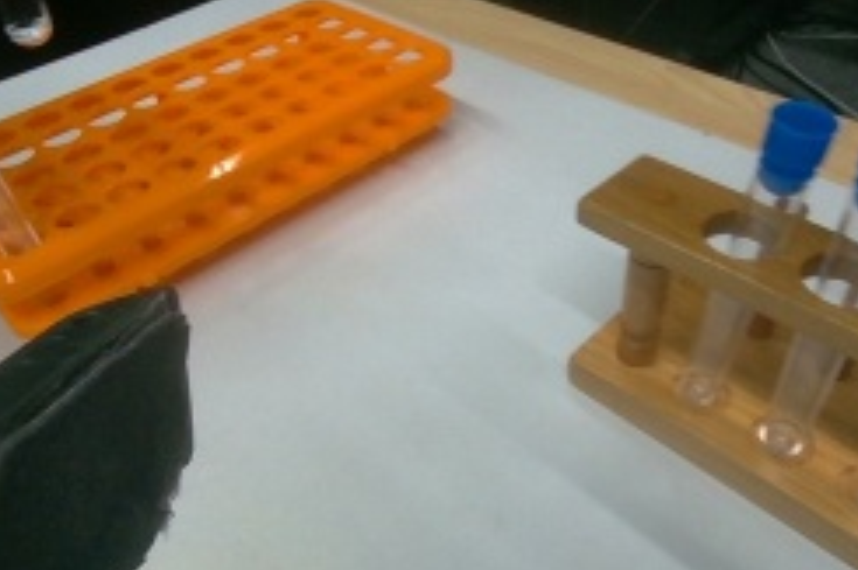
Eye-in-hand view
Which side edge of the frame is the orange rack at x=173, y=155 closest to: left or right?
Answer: left
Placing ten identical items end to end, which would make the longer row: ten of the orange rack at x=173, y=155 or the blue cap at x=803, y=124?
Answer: the orange rack
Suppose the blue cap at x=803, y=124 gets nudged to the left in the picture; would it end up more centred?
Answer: yes
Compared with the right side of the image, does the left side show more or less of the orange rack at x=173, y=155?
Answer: more
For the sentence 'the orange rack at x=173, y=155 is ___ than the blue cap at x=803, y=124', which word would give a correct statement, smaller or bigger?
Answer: bigger
